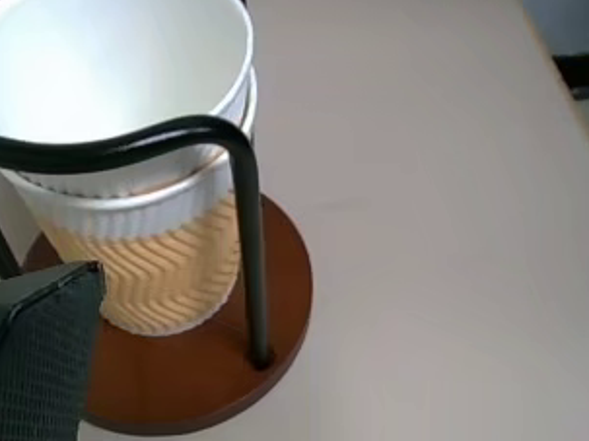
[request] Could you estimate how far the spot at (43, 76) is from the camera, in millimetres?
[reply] I'd estimate 209 millimetres.
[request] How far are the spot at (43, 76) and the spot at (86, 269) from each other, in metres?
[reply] Estimated: 0.124 metres.
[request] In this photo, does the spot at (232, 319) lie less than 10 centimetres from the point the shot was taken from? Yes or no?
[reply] No
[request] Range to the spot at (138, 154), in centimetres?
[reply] It's about 15.3 centimetres away.
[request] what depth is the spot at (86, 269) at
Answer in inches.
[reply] 4.0 inches.
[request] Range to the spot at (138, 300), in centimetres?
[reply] It's 22.2 centimetres away.
